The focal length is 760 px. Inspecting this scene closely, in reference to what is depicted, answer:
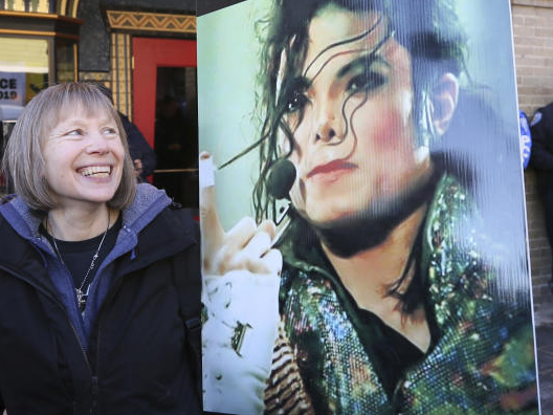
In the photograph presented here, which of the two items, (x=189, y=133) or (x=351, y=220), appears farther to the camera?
(x=189, y=133)

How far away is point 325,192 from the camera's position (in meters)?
1.53

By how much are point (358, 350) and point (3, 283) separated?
0.78 m

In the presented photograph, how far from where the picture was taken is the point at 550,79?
625 centimetres

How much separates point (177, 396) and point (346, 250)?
0.55 meters

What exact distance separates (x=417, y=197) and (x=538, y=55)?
530 centimetres

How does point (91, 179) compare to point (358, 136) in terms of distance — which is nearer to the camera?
point (358, 136)

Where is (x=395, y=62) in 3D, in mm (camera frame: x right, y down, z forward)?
(221, -270, 1408)

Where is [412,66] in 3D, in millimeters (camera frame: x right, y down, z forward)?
(248, -257, 1380)

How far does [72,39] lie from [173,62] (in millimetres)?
1607

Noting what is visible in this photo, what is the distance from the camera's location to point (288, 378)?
1.59 m

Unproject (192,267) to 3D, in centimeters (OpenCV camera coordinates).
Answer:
(-19, 14, 176)

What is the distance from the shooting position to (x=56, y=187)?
1.74 meters

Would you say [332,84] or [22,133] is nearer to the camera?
[332,84]

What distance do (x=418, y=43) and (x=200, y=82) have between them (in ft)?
1.95

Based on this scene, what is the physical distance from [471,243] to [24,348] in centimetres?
97

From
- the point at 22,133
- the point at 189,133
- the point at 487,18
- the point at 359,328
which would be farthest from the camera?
the point at 189,133

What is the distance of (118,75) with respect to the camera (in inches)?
290

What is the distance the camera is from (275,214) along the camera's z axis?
1617 mm

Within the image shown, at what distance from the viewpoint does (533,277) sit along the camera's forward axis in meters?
6.45

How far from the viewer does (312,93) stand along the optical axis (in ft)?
5.04

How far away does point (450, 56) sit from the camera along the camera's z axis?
1318mm

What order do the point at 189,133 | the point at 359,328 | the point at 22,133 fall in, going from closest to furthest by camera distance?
the point at 359,328 → the point at 22,133 → the point at 189,133
